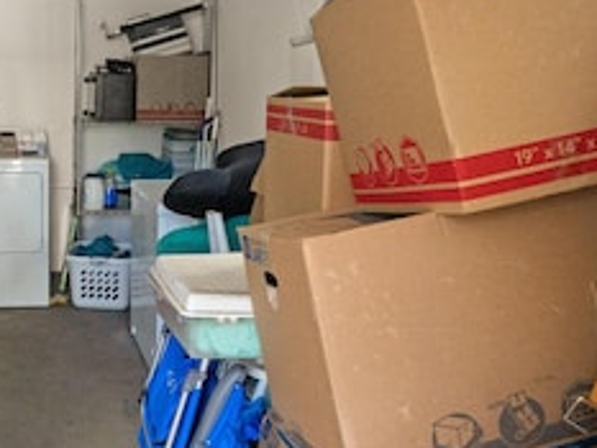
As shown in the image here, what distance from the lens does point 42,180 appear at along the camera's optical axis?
3915 millimetres

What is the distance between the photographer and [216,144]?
13.6 ft

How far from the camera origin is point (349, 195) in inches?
71.5

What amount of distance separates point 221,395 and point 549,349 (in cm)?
90

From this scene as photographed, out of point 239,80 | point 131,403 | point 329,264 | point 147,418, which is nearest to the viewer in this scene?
point 329,264

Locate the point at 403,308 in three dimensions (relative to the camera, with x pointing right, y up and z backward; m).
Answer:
(0.17, -0.15, -1.36)

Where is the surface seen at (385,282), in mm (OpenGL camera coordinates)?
(136, -101, -1350)

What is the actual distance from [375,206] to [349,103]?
0.21m

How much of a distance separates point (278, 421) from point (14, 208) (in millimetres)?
2811

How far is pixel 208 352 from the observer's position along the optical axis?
1764mm

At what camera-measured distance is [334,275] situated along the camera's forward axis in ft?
4.32

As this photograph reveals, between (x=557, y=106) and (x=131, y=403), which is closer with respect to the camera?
(x=557, y=106)

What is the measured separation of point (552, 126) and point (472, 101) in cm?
16

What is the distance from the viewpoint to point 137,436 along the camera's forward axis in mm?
2738

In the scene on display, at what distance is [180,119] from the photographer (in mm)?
4331

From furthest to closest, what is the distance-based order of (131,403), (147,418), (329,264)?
(131,403), (147,418), (329,264)

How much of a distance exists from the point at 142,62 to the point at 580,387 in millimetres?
3337

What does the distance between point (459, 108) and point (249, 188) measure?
1528 mm

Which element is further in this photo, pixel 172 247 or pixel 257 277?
pixel 172 247

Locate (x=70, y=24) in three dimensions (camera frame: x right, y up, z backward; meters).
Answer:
(-1.51, 1.34, -4.46)

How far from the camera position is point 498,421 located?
4.80ft

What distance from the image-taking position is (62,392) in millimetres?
3006

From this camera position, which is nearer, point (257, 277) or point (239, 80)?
point (257, 277)
